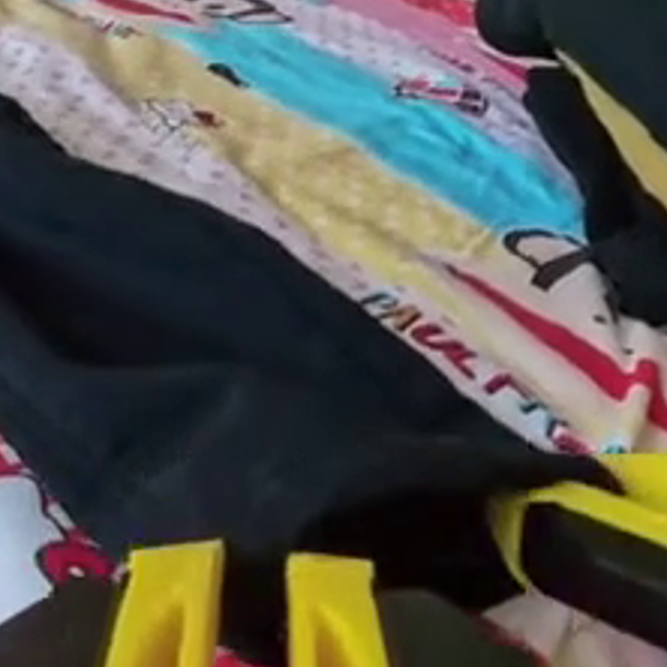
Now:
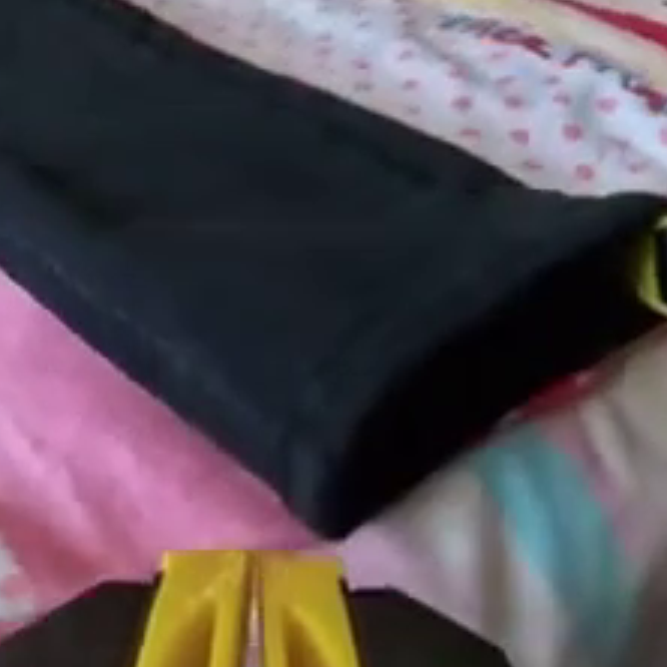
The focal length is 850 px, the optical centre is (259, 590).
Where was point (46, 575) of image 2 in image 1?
out of view
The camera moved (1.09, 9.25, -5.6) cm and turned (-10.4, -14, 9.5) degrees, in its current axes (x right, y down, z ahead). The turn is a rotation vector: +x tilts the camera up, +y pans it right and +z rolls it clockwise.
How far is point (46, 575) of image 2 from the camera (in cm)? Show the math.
Match in image 1: out of view, so can't triangulate
Depth ~ 25.7 cm
